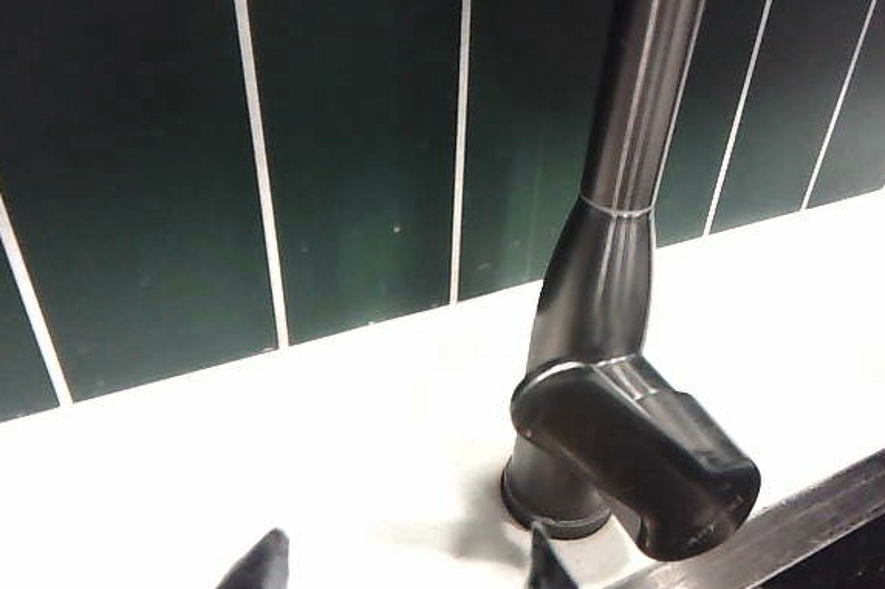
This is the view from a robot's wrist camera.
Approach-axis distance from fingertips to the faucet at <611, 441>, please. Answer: 6.4 cm
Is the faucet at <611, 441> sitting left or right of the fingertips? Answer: Right
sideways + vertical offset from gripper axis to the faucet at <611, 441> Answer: Right: 4.1 cm; down: 3.8 cm
